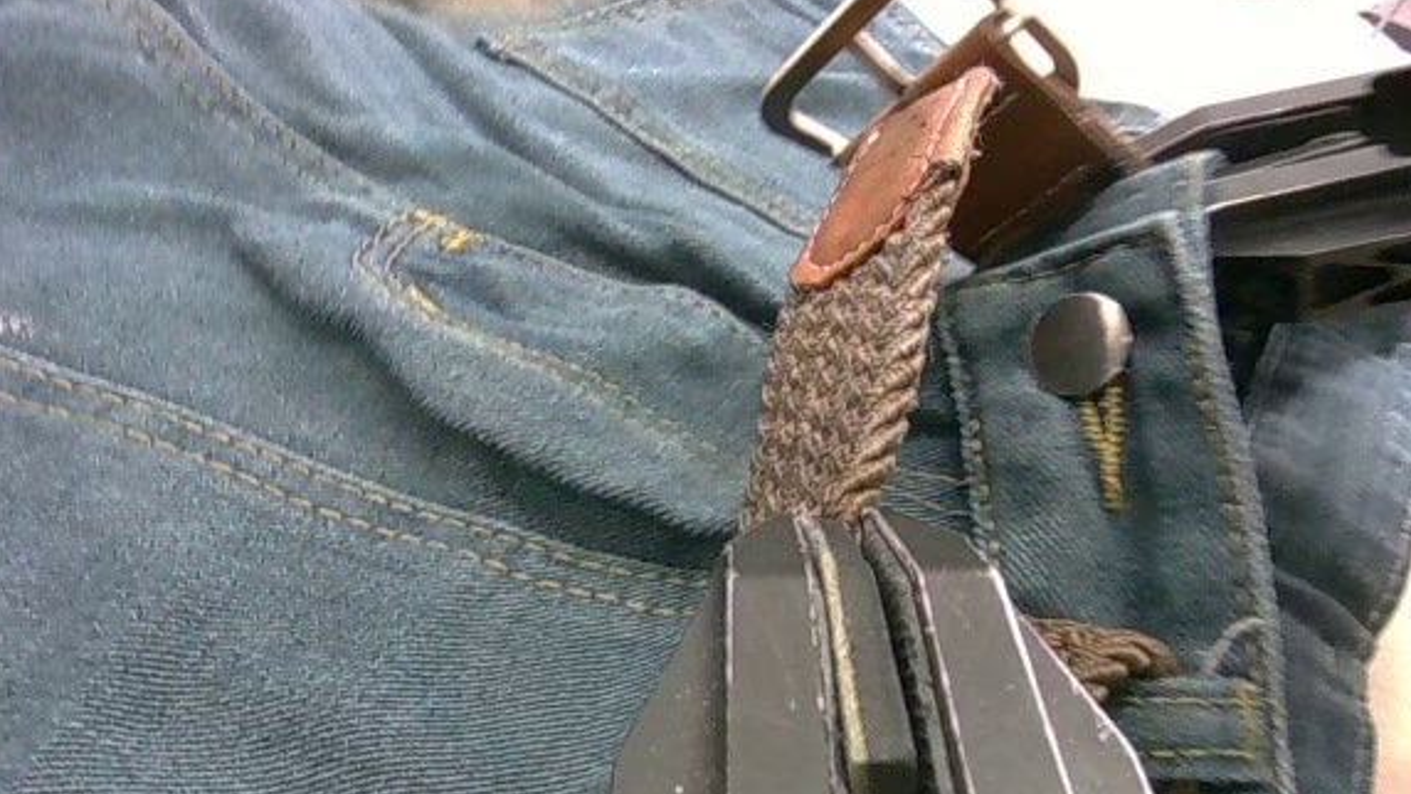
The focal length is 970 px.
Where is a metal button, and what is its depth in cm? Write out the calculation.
Position in the image: (1081, 341)
Edges: (1034, 367), (1129, 319)
Size in pixels = √((1129 − 1034)² + (367 − 319)²) = 106 px
Actual size ≈ 1.6 cm
Distance = focal length × actual size / size in pixels = 970 × 1.6 / 106 = 14.6 cm
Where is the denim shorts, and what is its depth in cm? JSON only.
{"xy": [383, 299], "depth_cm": 19.3}
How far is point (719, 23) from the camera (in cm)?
34.2
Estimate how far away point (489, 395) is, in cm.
18.0
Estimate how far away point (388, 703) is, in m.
0.14
